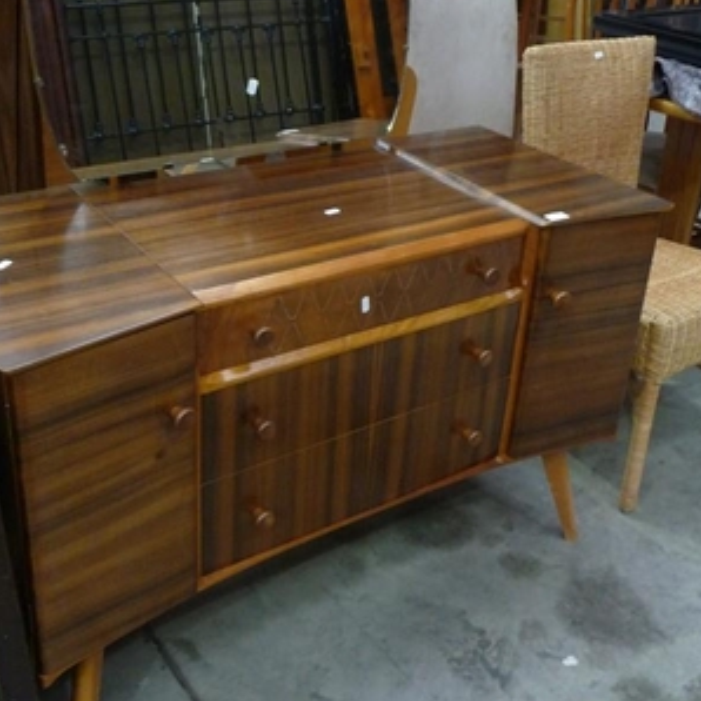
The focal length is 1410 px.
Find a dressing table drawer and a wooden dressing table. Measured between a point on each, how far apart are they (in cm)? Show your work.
Dressing table drawer: at (349, 476), depth: about 225.2 cm
Wooden dressing table: at (271, 356), depth: about 206.2 cm
Gap across the image: about 23.1 cm
Depth gap = 225.2 - 206.2 = 19.0 cm
Distance = sqrt(gap across the image^2 + depth gap^2) = sqrt(23.1^2 + 19.0^2) = 29.9 cm
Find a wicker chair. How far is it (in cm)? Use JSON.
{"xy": [681, 276], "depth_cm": 286.8}
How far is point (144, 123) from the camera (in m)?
2.278
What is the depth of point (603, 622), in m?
2.514
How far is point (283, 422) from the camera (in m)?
2.120
